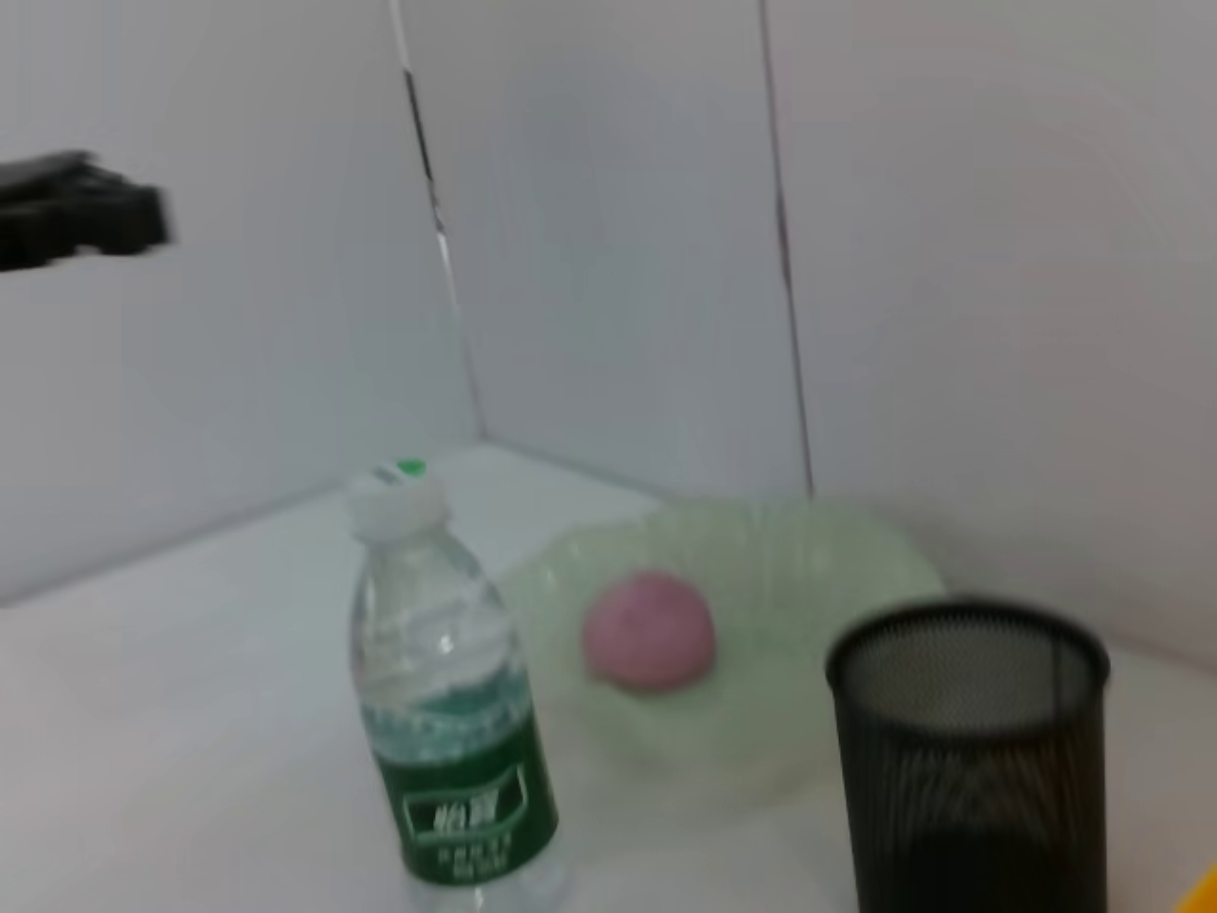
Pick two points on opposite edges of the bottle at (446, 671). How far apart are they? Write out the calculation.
True size ≈ 5.8 cm
Opposite edges: (357, 692), (523, 653)
Size in the image = √((523 − 357)² + (692 − 653)²) = 171 px
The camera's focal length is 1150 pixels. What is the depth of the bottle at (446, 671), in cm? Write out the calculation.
Distance from the camera = focal length × true size / size in the image = 1150 × 5.8 / 171 = 39.0 cm
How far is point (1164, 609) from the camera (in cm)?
51.2
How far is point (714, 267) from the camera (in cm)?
66.8
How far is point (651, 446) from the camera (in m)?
0.79
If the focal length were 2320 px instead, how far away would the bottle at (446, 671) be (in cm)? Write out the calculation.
Distance from the camera = focal length × true size / size in the image = 2320 × 5.8 / 171 = 78.7 cm
